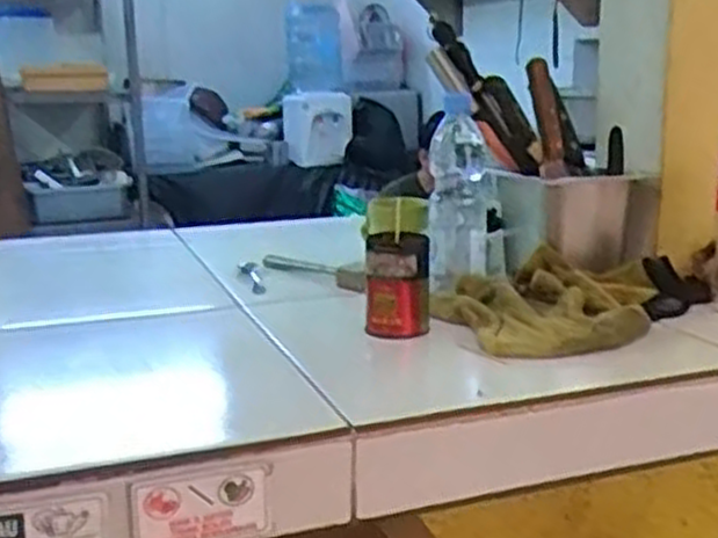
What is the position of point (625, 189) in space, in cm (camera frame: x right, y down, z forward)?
(30.4, -9.1, 102.4)

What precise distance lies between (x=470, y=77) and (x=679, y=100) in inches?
9.72

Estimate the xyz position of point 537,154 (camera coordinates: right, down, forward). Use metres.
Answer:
(0.205, -0.131, 1.037)

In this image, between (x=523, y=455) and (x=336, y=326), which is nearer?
(x=523, y=455)

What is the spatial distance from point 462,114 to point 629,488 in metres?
0.499

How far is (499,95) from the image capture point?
43.66 inches

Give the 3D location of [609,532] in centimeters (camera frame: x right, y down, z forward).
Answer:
(30.8, 32.5, 110.6)

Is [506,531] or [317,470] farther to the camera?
[506,531]

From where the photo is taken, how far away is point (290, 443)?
68.4 cm

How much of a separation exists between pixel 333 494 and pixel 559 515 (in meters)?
0.469

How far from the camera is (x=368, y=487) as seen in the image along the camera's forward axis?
71.2 cm

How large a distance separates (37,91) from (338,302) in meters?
1.970

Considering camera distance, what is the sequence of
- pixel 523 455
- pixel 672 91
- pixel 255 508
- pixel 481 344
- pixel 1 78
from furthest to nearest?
pixel 1 78 > pixel 672 91 > pixel 481 344 > pixel 523 455 > pixel 255 508

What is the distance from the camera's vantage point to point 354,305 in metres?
1.063

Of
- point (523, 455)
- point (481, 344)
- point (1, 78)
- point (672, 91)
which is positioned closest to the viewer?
point (523, 455)

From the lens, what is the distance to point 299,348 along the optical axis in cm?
102.1

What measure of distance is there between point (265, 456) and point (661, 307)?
1.663ft

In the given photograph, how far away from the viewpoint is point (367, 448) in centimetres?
70.4

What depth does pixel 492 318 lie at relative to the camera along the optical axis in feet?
2.987

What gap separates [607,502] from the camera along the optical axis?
109.0cm

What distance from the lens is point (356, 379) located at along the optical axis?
0.967 meters

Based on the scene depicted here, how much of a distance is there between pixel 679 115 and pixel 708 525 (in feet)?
1.733

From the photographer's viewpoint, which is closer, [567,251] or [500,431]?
[500,431]
